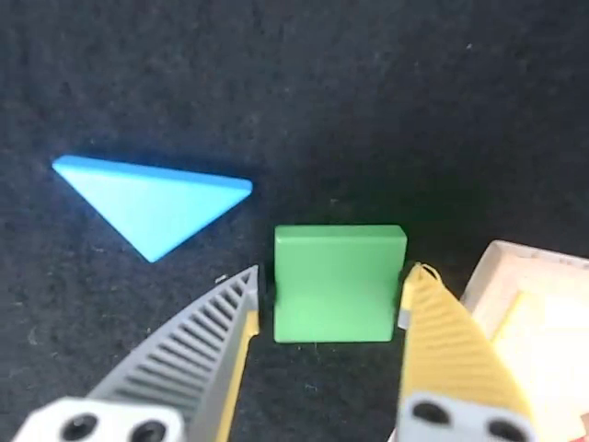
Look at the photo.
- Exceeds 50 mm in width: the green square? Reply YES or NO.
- NO
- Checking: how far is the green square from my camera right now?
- about 112 mm
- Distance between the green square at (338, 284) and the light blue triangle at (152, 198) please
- about 52 mm
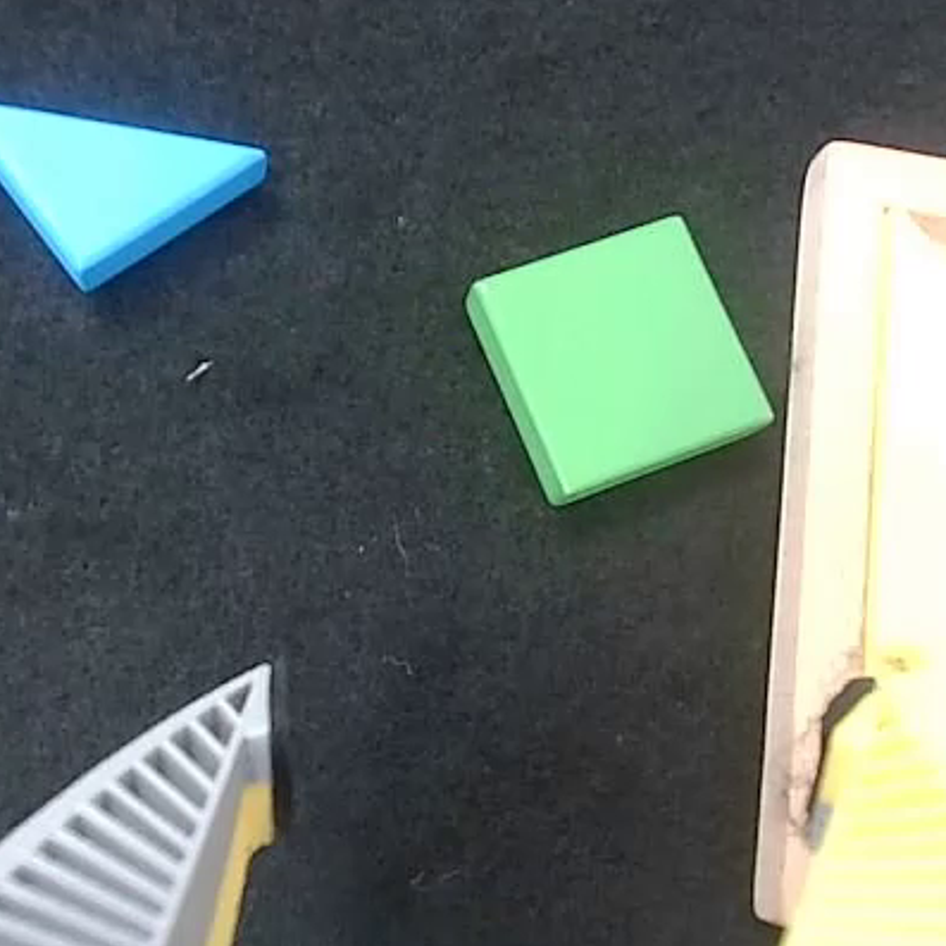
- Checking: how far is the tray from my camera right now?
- about 161 mm
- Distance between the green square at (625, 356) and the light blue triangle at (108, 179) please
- about 81 mm
